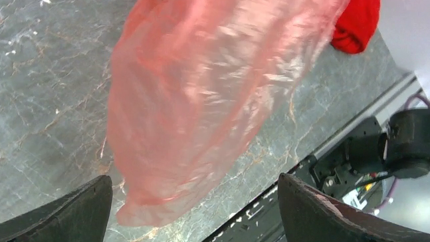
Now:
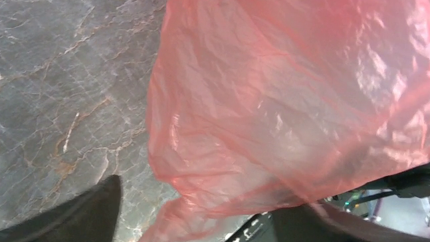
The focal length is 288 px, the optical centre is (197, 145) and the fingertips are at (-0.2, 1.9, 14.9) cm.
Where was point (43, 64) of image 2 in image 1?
[83, 99]
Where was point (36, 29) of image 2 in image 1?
[77, 75]
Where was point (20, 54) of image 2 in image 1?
[69, 94]
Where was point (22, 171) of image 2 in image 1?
[75, 172]
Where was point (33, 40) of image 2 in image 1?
[76, 83]
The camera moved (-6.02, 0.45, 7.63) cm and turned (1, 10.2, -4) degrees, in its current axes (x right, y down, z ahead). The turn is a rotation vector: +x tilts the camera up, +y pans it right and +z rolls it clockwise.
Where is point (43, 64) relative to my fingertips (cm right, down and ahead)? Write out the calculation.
Same point in image 1: (83, 99)
Lens distortion: small
Without the rotation = (83, 99) rotated by (-1, -10.2, 4) degrees = (23, 90)
Shift in y = 90 − 64 = 26 px
Pixels from centre = 90 − 145 = -55 px
Depth = (focal length × move down − pixels from centre × move ahead) ÷ shift = (288 × 0.45 − (-55) × 7.63) ÷ 26 = (129.6 − (-419.65)) ÷ 26 = 549.25 ÷ 26 = 21.1 cm
Right of the camera = (x − centre x) × depth ÷ focal length = (43 − 197) × 21.1 ÷ 288 = -11.3 cm
Down from the camera = (y − centre y) × depth ÷ focal length = (64 − 145) × 21.1 ÷ 288 = -5.9 cm
Offset = (right, down, depth) − fingertips = (-11.3, -5.9, 21.1) − (-0.2, 1.9, 14.9) = (-11.1, -7.8, 6.2) cm
Would the fingertips close on that exact spot? no
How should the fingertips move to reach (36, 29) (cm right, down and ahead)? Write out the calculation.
Same point in image 1: (77, 75)
Lens distortion: small
Without the rotation = (77, 75) rotated by (-1, -10.2, 4) degrees = (18, 63)
Shift in y = 63 − 29 = 34 px
Pixels from centre = 63 − 145 = -82 px
Depth = (focal length × move down − pixels from centre × move ahead) ÷ shift = (288 × 0.45 − (-82) × 7.63) ÷ 34 = (129.6 − (-625.66)) ÷ 34 = 755.26 ÷ 34 = 22.2 cm
Right of the camera ≈ -12.5 cm
Down from the camera ≈ -9.1 cm
Offset = (right, down, depth) − fingertips = (-12.5, -9.1, 22.2) − (-0.2, 1.9, 14.9) = (-12.3, -11.0, 7.3) cm
Would the fingertips close on that exact spot? no
